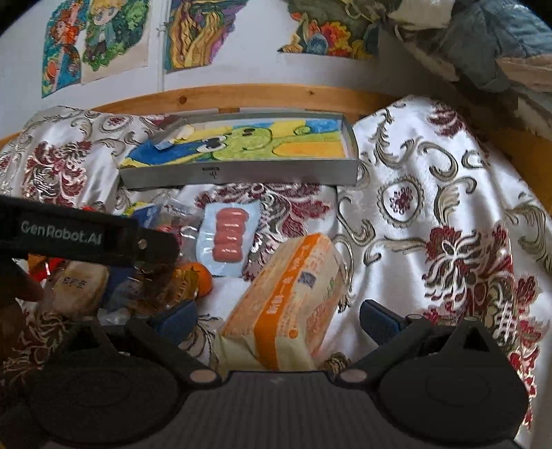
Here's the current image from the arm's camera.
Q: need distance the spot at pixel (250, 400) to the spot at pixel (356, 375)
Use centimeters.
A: 2.7 cm
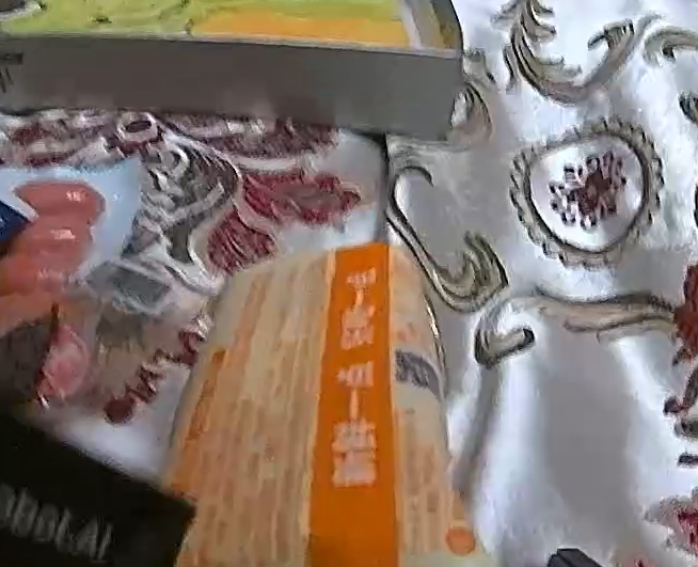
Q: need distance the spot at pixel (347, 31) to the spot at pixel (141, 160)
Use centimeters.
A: 17.7 cm
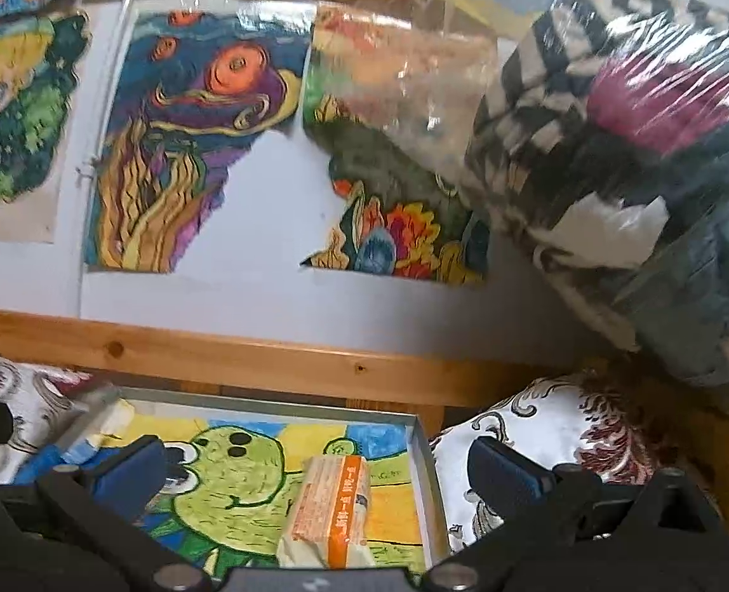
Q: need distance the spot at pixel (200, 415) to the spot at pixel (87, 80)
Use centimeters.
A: 48.3 cm
